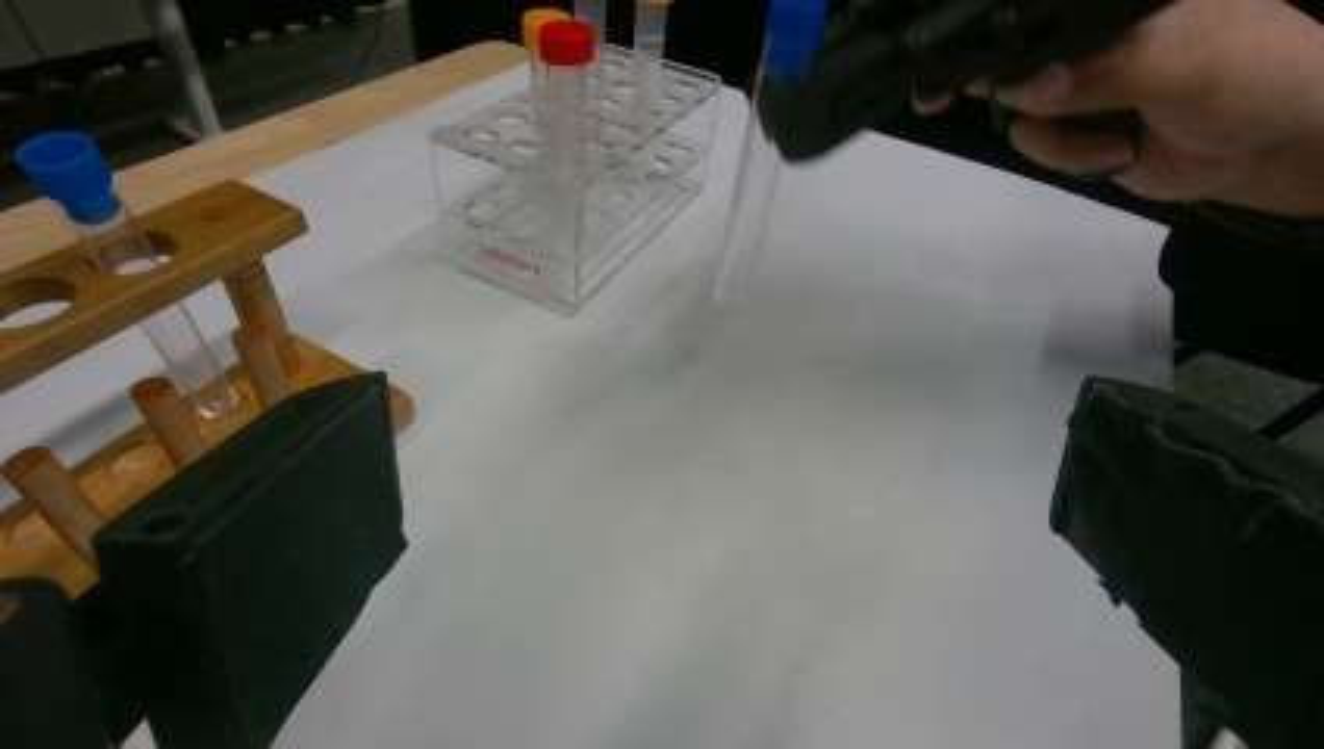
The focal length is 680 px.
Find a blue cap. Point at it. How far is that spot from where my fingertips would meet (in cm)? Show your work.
Where the fingertips would meet: pixel (719, 420), depth ≈ 11.4 cm
Blue cap: pixel (57, 157), depth ≈ 17.0 cm
Ahead = object depth − fingertip depth = 17.0 − 11.4 = 5.6 cm
Right of the fingertips ≈ -16.2 cm
Down from the fingertips ≈ -6.3 cm
Total distance = √(ahead² + right² + down²) = √(5.6² + (-16.2)² + (-6.3)²) = 18.3 cm
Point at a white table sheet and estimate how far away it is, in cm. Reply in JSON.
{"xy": [738, 557], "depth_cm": 24.5}
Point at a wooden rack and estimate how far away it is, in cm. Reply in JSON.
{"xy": [217, 229], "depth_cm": 21.4}
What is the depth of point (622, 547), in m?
0.24
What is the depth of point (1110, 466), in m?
0.08
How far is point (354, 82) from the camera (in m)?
1.93
